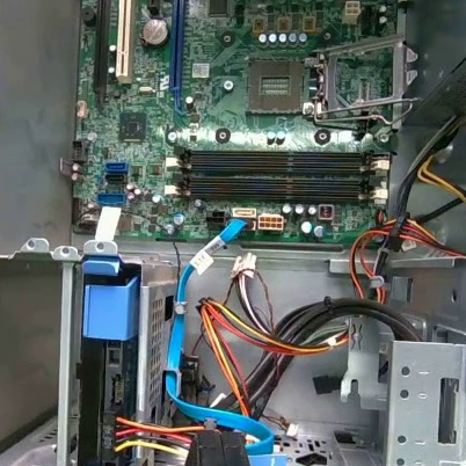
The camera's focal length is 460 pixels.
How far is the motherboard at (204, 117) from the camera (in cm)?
35.3
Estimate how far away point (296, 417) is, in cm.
36.4
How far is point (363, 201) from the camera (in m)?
0.339
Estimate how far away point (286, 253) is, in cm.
35.6
